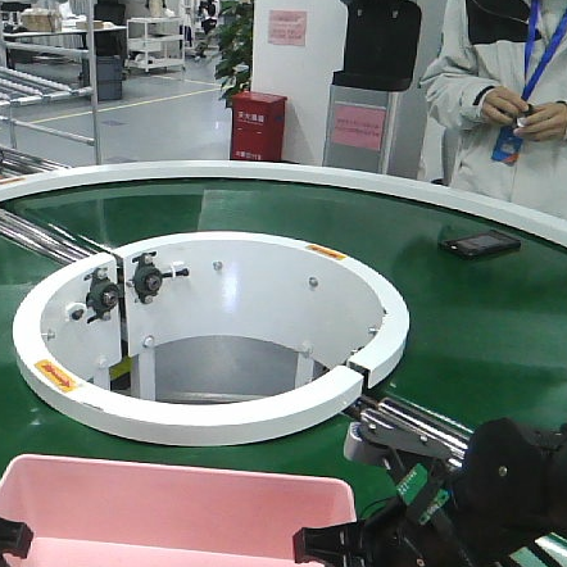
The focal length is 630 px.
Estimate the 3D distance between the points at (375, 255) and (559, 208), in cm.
49.6
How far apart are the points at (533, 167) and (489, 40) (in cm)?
30.9
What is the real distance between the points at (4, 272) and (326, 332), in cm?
64.2
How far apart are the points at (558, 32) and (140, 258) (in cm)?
101.1
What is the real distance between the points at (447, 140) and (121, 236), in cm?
128.8
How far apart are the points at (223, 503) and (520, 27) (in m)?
1.308
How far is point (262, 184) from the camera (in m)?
1.744
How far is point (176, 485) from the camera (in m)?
0.605
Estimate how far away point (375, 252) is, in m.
1.340
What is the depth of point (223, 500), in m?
0.606
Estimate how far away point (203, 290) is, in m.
1.326
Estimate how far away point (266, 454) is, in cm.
76.7
